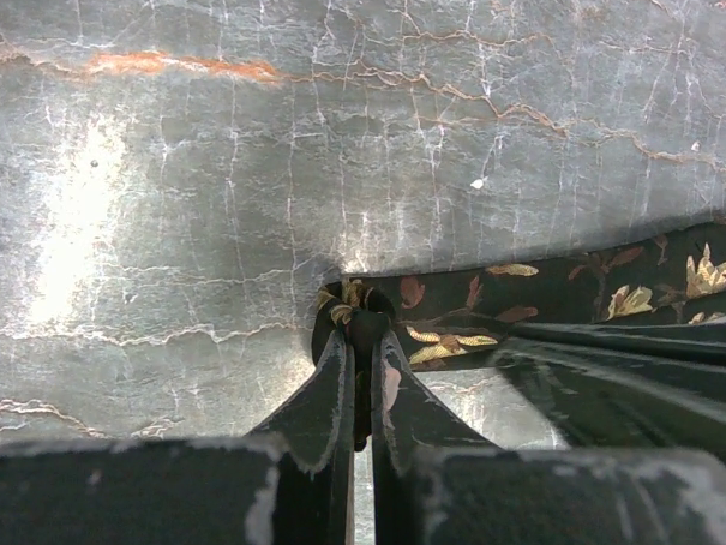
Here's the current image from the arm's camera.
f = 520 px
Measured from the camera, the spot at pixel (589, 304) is 20 cm away.
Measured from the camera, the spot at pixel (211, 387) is 18 cm away.
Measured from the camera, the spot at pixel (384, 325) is 15 cm away.
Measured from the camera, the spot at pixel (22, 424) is 16 cm away.
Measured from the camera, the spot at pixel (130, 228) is 16 cm away.
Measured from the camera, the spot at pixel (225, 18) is 16 cm away.
